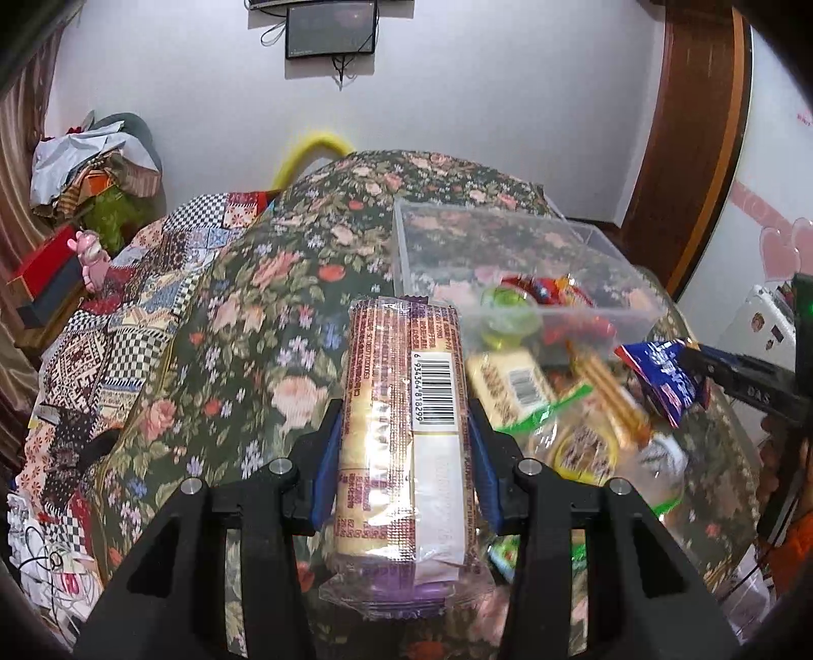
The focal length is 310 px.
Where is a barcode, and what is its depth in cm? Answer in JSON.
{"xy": [433, 406], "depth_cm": 10.1}
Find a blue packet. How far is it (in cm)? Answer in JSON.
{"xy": [661, 379], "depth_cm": 18.8}
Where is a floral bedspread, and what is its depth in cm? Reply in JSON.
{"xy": [247, 376], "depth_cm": 24.6}
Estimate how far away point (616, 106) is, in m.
1.29
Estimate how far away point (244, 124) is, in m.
1.11
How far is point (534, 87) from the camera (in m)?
1.22
